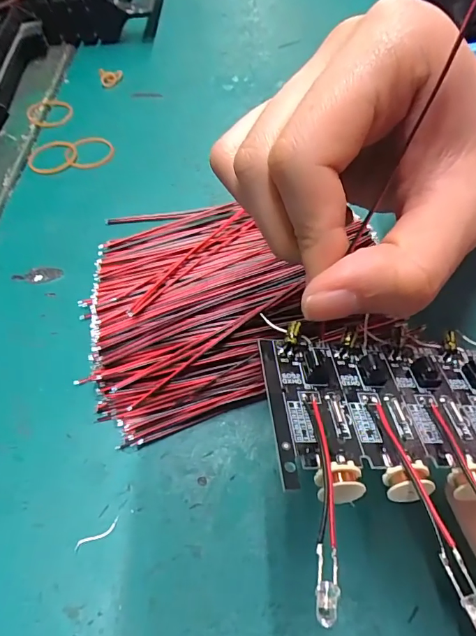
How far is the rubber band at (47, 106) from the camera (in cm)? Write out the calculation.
Edges: (26, 114), (73, 113)
Physical span ≈ 3.4 cm
Span in pixels = √((73 − 26)² + (114 − 113)²) = 47 px
Focal length ≈ 440 px
Depth = focal length × physical span ÷ span in pixels = 440 × 3.4 ÷ 47 = 31.8 cm
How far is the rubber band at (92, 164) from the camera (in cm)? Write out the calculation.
Edges: (73, 155), (114, 155)
Physical span ≈ 2.8 cm
Span in pixels = 114 − 73 = 41 px
Depth = focal length × physical span ÷ span in pixels = 440 × 2.8 ÷ 41 = 30.0 cm
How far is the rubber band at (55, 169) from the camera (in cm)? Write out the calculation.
Edges: (27, 165), (77, 151)
Physical span ≈ 3.4 cm
Span in pixels = √((77 − 27)² + (165 − 151)²) = 52 px
Depth = focal length × physical span ÷ span in pixels = 440 × 3.4 ÷ 52 = 28.8 cm
